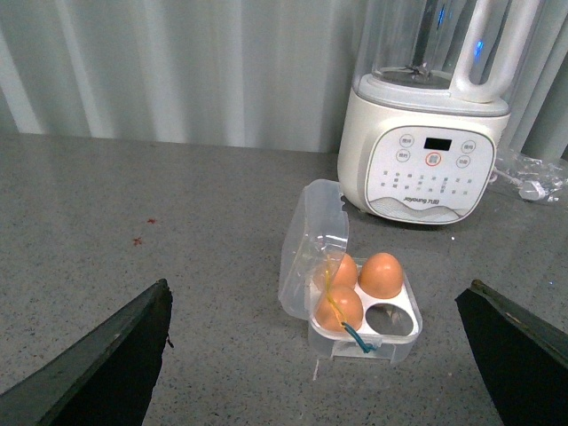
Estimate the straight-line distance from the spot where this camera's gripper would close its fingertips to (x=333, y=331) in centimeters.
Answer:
21.5

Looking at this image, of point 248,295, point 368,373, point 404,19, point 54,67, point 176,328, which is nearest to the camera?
point 368,373

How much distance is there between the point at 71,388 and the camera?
0.06m

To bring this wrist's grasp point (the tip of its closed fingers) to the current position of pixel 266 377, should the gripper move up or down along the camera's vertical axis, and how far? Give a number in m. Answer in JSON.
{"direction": "down", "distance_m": 0.111}

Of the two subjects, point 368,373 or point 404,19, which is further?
point 404,19

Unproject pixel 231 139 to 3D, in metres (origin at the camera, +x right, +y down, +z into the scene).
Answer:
(-0.107, -0.159, 0.720)

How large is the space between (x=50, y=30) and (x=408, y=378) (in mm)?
790

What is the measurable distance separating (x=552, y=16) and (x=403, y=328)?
1.961 ft

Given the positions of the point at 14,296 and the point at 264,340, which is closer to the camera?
the point at 264,340

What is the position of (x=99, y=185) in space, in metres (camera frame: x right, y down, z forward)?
(-0.298, -0.054, 0.571)

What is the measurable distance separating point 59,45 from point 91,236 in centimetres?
43.1

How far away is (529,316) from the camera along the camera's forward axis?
0.266 feet

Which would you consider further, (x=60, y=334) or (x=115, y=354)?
(x=60, y=334)

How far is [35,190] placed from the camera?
0.54m

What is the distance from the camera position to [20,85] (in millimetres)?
696

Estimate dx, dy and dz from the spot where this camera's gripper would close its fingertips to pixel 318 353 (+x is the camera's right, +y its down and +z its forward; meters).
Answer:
(0.022, 0.100, 0.215)

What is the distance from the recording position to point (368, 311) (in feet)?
1.08

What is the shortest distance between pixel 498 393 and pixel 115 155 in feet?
2.39

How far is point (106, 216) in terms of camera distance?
1.610 feet

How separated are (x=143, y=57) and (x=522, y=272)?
0.70 metres

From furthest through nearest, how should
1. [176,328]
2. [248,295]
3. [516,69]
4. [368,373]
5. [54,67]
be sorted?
1. [54,67]
2. [516,69]
3. [248,295]
4. [176,328]
5. [368,373]

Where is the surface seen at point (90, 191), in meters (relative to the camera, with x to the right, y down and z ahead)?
(-0.303, -0.042, 0.551)

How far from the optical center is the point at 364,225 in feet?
1.68

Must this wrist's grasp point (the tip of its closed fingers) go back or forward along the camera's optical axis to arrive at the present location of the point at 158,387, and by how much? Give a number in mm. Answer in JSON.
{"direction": "forward", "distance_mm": 178}

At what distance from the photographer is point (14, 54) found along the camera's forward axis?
2.180 feet

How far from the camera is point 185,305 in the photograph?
0.36 meters

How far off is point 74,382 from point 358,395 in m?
0.27
